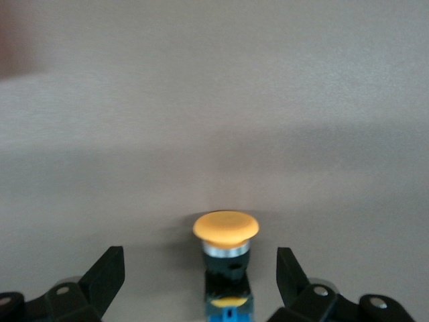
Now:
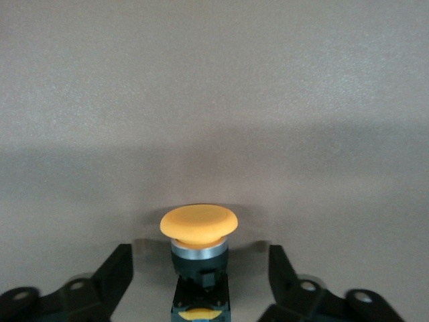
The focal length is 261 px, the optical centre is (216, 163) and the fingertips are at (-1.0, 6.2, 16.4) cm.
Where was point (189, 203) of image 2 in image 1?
[213, 209]
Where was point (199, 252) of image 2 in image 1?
[227, 251]
